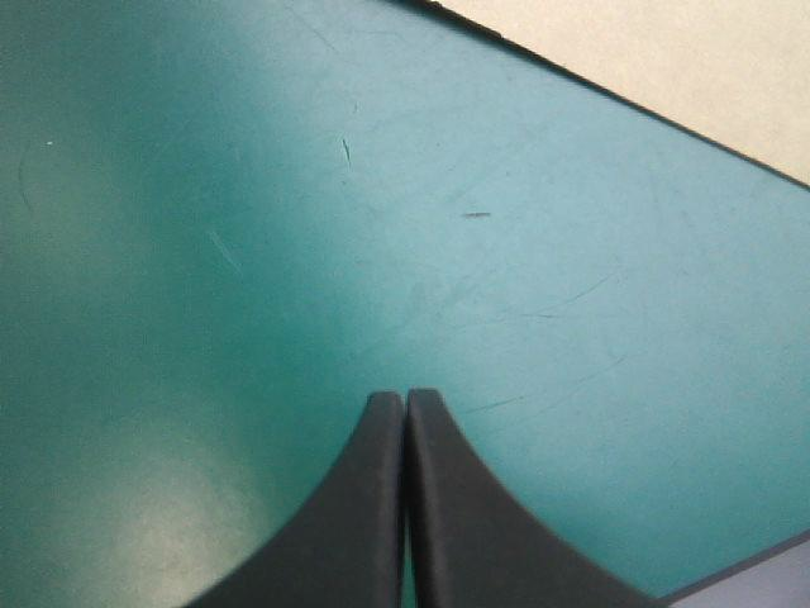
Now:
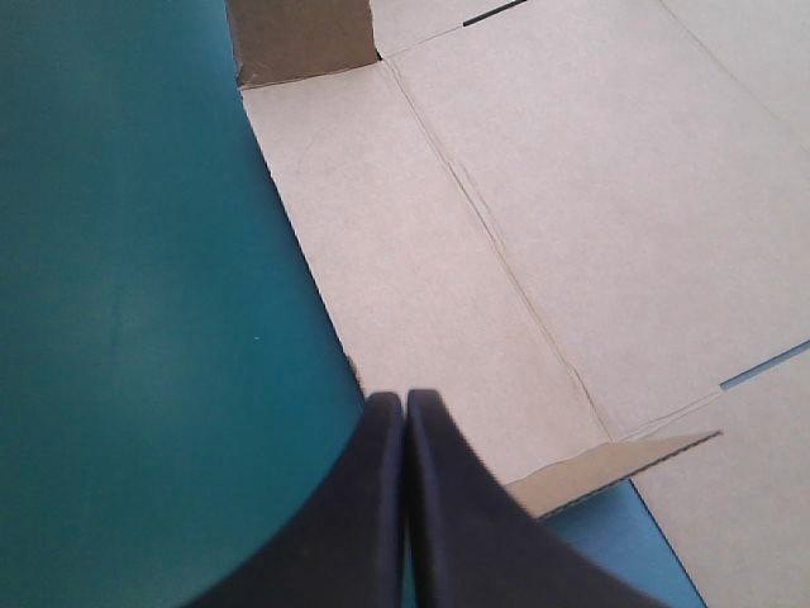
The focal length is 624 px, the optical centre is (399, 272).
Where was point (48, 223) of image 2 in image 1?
out of view
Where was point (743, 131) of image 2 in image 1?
out of view
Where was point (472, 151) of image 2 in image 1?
out of view
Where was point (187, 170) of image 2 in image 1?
out of view
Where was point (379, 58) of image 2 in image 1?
out of view
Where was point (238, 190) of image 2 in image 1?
out of view
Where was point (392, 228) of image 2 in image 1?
out of view
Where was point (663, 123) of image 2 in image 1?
out of view
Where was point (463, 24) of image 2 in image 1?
out of view
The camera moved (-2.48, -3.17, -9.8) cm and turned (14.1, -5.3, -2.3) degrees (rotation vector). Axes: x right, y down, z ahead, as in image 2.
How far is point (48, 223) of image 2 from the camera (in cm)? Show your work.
In image 1: out of view, so can't triangulate
Depth ≈ 40.1 cm
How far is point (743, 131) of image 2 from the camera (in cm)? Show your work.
In image 1: out of view, so can't triangulate
Depth ≈ 36.8 cm
